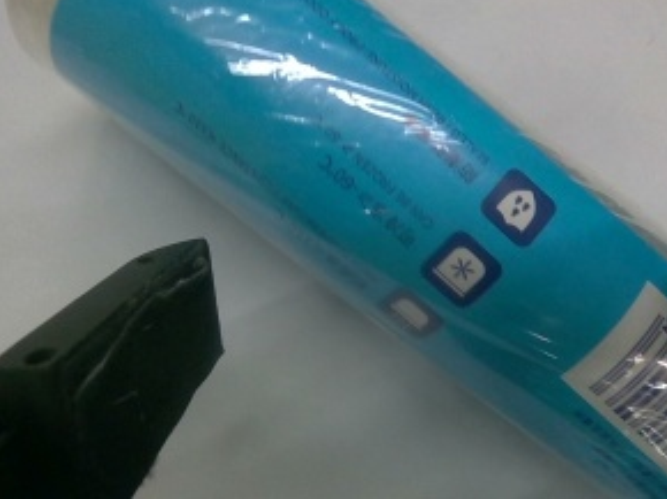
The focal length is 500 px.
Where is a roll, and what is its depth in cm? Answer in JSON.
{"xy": [382, 178], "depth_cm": 9.3}
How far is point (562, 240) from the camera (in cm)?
9.5
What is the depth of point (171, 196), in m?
0.133
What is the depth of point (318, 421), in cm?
13.0
